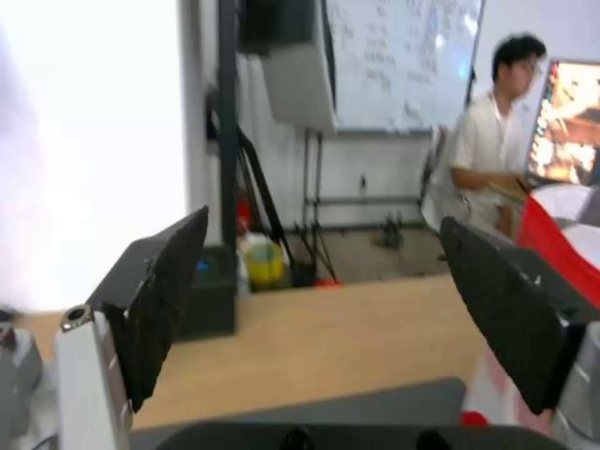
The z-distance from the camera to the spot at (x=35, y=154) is 52 centimetres.
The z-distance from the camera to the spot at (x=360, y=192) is 320 centimetres.
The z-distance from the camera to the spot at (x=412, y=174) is 331 centimetres.
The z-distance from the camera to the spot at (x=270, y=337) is 58 centimetres.
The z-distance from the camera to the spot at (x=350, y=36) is 260 centimetres.
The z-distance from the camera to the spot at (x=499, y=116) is 183 centimetres.
